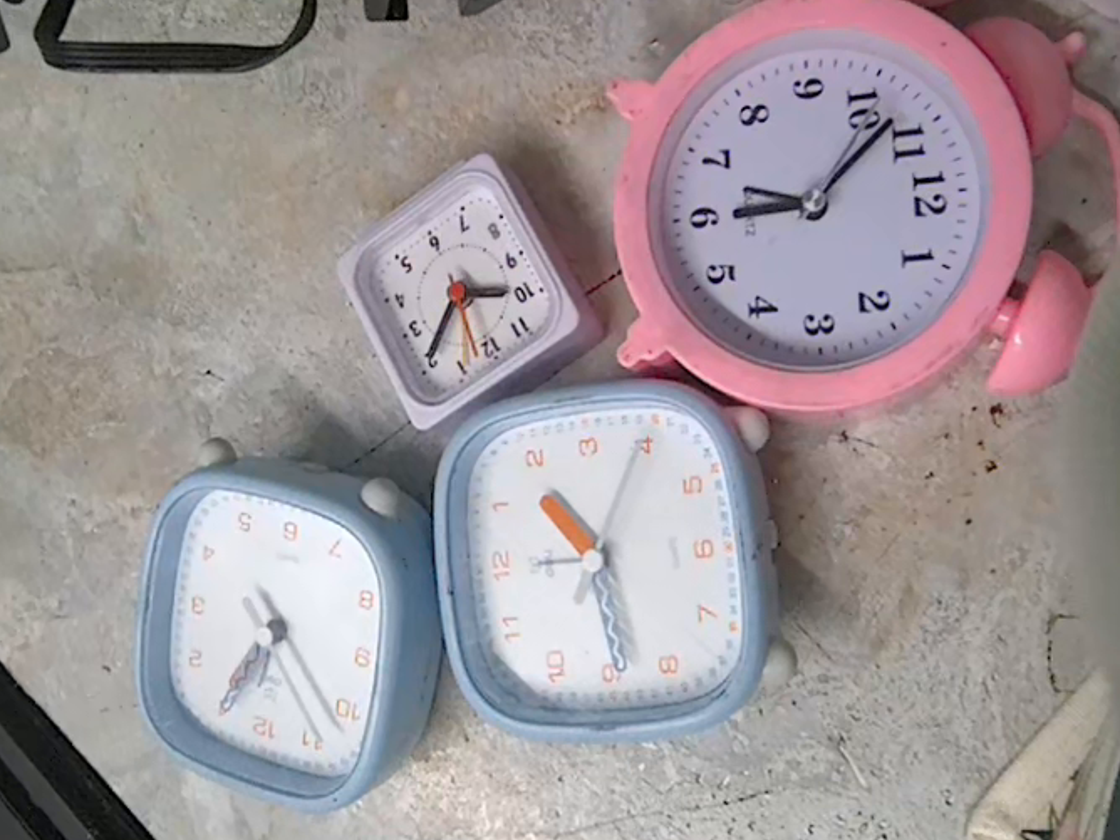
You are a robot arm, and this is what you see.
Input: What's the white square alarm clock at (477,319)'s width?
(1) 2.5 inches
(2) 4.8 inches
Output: (1) 2.5 inches
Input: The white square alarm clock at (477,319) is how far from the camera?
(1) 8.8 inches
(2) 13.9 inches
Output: (2) 13.9 inches
